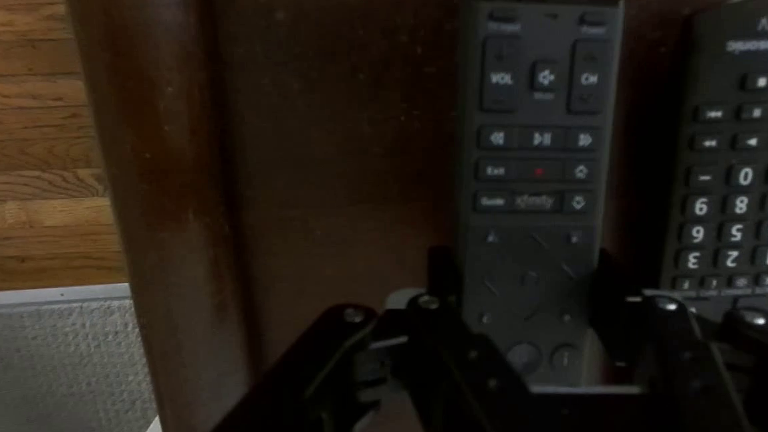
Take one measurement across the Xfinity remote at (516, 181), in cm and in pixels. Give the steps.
Physical size ≈ 4.4 cm
Edges: (456, 179), (604, 185)
Size in the image = sqrt((604 - 456)^2 + (185 - 179)^2) = 148 px
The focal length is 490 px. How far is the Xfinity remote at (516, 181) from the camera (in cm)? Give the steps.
Depth = focal length * physical size / size in the image = 490 * 4.4 / 148 = 14.6 cm
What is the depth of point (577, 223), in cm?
15.0
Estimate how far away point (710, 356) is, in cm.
9.7
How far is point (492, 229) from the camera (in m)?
0.15
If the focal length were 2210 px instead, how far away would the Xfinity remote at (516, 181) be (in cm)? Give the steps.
Depth = focal length * physical size / size in the image = 2210 * 4.4 / 148 = 65.7 cm
